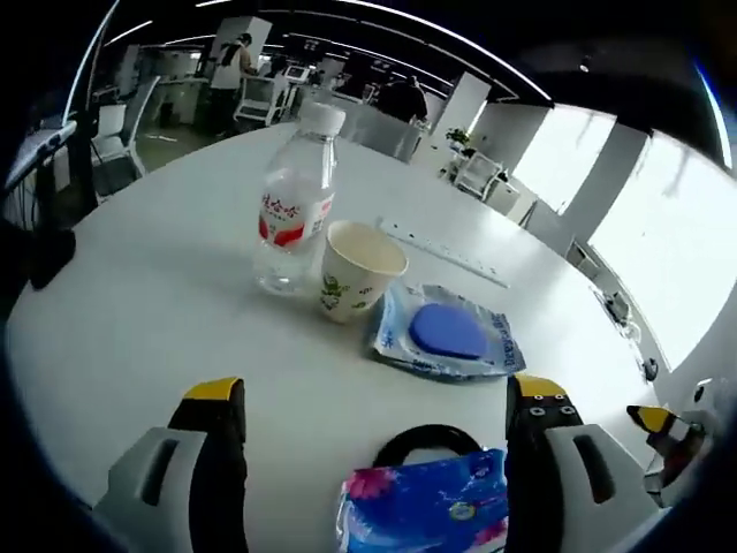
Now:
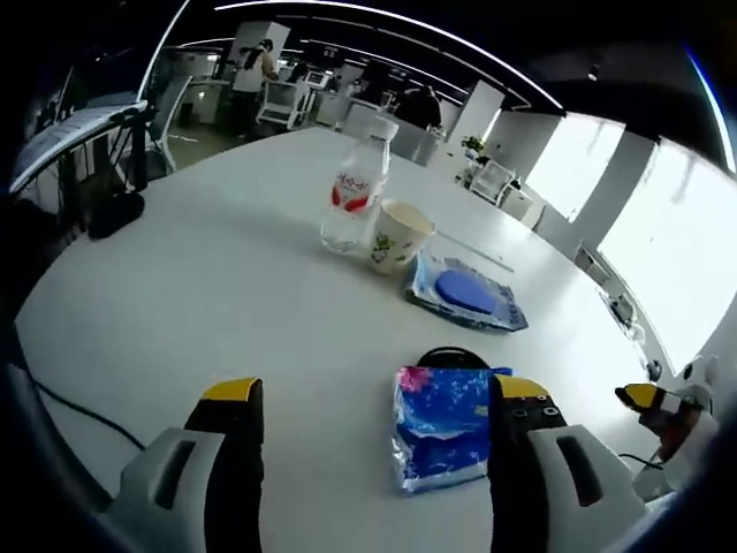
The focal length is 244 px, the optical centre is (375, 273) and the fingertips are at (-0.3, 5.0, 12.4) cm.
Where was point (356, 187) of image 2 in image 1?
[285, 213]
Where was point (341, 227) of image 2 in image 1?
[277, 264]
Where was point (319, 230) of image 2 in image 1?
[253, 268]
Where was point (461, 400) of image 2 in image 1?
[435, 503]
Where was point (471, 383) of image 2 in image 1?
[449, 480]
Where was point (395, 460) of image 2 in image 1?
out of view
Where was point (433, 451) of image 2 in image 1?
out of view
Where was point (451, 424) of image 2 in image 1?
[421, 540]
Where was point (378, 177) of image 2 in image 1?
[316, 196]
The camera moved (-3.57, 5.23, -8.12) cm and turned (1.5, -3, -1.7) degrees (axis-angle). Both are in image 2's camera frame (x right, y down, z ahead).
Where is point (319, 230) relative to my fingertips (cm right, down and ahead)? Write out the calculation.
Match in image 1: (253, 268)
Lens distortion: too large to triangulate
Depth ~ 34.3 cm
Right of the camera ~ -8.1 cm
Down from the camera ~ -6.2 cm
Offset = (right, down, depth) - fingertips = (-8.1, -6.2, 34.3) - (-0.3, 5.0, 12.4) = (-7.8, -11.2, 21.9) cm
Would the fingertips close on that exact spot? no
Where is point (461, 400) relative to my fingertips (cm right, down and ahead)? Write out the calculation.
Match in image 1: (435, 503)
Lens distortion: too large to triangulate
Depth ~ 18.0 cm
Right of the camera ~ 7.4 cm
Down from the camera ~ 10.9 cm
Offset = (right, down, depth) - fingertips = (7.4, 10.9, 18.0) - (-0.3, 5.0, 12.4) = (7.7, 5.9, 5.6) cm
Would the fingertips close on that exact spot? no
